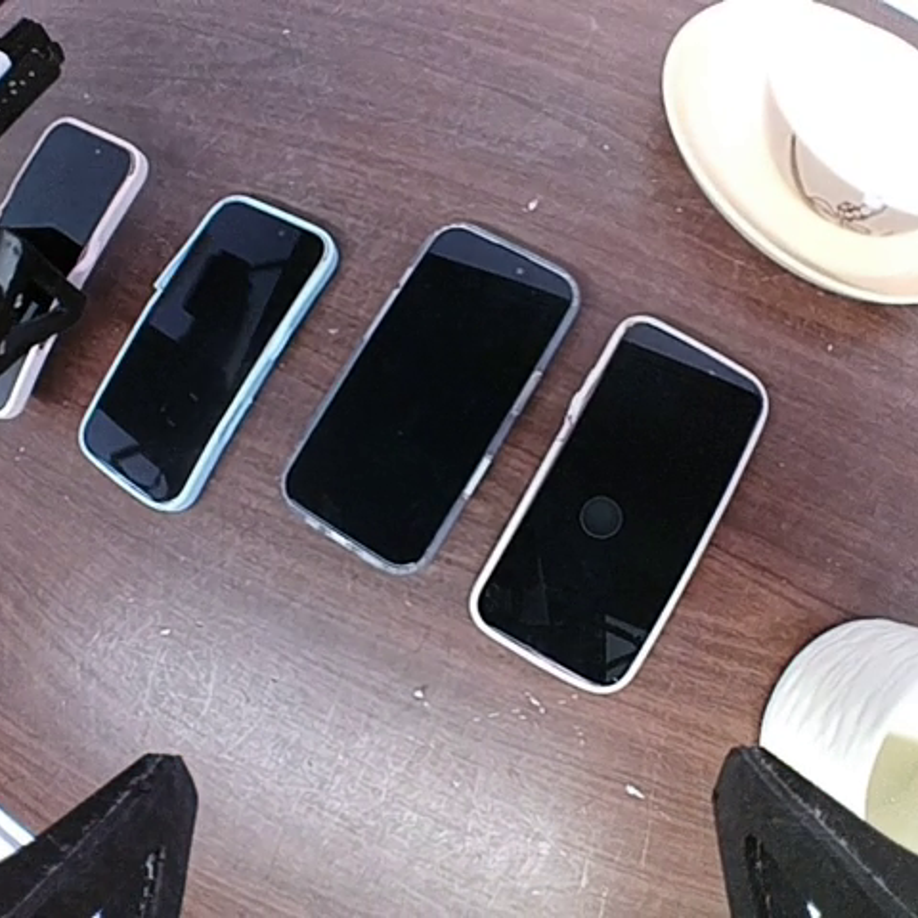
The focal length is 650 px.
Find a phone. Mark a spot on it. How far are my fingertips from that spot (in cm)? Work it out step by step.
Where the fingertips would meet: at (452, 801), depth: about 9.2 cm
Phone: at (582, 582), depth: about 25.4 cm
Forward = object depth - fingertip depth = 25.4 - 9.2 = 16.2 cm
Right of the fingertips: about 5.5 cm
Down from the fingertips: about -0.3 cm
Distance = sqrt(forward^2 + right^2 + down^2) = sqrt(16.2^2 + 5.5^2 + (-0.3)^2) = 17.1 cm
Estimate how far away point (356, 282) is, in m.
0.30
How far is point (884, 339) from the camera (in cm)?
26.8
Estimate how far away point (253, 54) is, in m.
0.33
